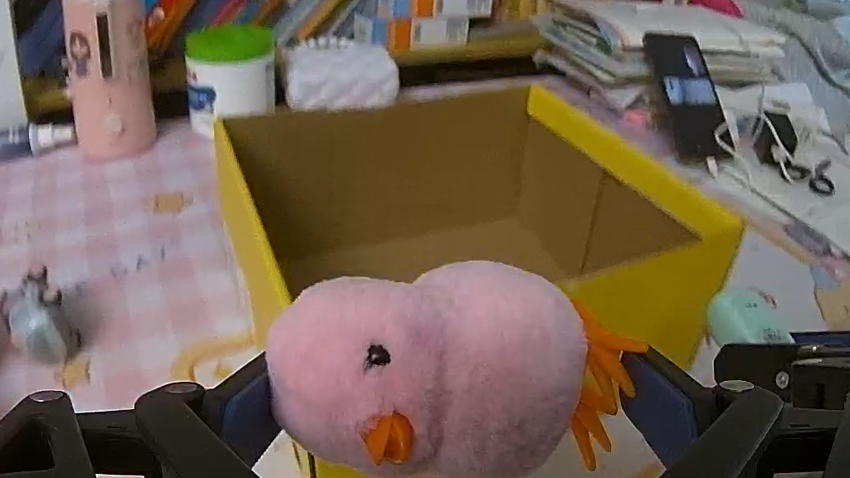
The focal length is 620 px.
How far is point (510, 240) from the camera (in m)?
0.496
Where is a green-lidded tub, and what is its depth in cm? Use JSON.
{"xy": [232, 75], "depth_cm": 56.3}
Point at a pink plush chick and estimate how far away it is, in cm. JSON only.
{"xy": [430, 370], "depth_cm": 11.5}
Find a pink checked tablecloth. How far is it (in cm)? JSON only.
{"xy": [44, 213], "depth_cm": 45.5}
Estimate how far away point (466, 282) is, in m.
0.129
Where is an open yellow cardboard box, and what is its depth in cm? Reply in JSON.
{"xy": [668, 287], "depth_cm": 30.2}
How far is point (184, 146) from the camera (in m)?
0.585
